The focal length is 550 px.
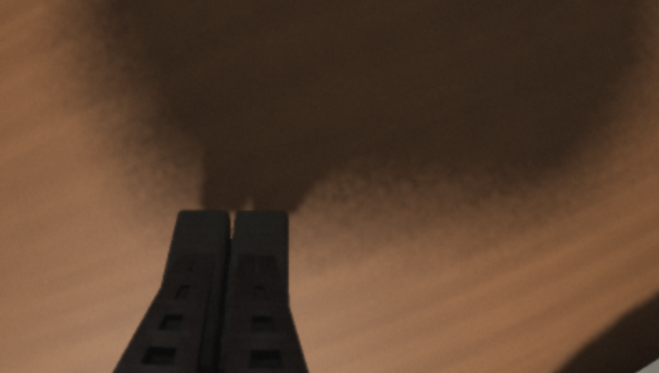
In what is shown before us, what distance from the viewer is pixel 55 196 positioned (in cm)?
11.4

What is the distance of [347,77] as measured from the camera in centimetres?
11.3

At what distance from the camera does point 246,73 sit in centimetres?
11.2

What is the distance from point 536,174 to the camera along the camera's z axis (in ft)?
0.386

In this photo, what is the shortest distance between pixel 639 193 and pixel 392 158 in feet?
0.207

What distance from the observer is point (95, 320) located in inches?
4.65

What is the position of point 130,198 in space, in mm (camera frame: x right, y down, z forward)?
(-43, 3, 114)

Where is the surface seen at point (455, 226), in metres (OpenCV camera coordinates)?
(0.028, 0.009, 0.118)

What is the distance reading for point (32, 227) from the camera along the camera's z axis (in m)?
0.114

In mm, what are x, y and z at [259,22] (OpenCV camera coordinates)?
(-14, -34, 110)

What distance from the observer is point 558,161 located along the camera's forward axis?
0.385ft

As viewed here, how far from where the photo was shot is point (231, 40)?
0.362ft

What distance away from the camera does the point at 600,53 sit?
114 millimetres
